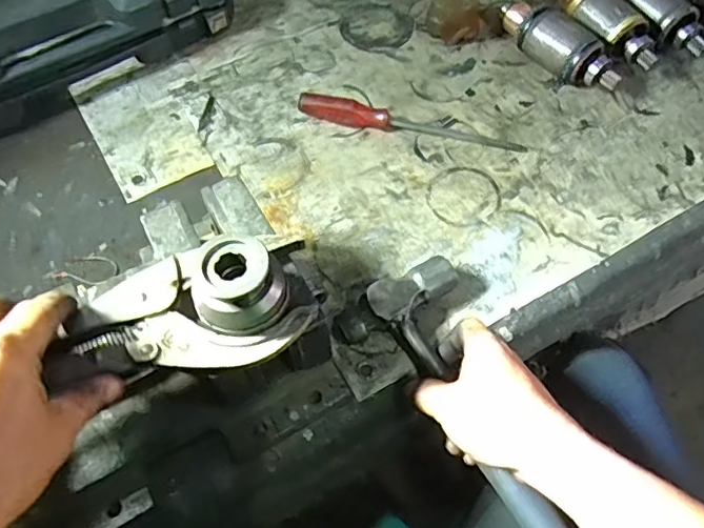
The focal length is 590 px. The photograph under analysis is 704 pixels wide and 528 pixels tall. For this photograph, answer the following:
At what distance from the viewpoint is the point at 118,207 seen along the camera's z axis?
1.812ft

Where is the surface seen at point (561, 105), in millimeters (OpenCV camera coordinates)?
(220, -166, 619)

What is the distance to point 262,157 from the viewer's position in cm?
58.2

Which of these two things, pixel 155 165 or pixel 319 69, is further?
pixel 319 69

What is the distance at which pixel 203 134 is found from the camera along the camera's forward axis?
592mm

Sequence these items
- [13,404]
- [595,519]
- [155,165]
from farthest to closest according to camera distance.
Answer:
[155,165] → [595,519] → [13,404]

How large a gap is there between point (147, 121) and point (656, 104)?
0.529m

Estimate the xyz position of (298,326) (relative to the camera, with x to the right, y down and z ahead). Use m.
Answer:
(-0.034, 0.040, 0.378)

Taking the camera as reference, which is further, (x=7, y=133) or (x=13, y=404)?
(x=7, y=133)

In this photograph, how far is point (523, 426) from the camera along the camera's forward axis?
38.5 cm

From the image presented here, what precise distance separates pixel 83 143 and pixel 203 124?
12.0 centimetres

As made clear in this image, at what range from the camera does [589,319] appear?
1.766ft

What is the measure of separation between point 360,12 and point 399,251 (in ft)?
1.071

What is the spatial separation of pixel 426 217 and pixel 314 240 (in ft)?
0.351

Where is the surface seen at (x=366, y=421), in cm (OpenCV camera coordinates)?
(1.2, 12.4, 46.4)

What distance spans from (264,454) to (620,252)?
0.355 m

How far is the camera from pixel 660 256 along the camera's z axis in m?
0.556

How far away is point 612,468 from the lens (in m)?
0.356

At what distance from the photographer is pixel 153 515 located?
1.356 ft

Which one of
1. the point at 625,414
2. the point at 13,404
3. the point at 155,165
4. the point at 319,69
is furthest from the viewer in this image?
the point at 319,69

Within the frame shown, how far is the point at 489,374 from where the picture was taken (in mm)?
411

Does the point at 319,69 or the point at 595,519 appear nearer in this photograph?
the point at 595,519

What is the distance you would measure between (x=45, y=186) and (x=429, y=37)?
432mm
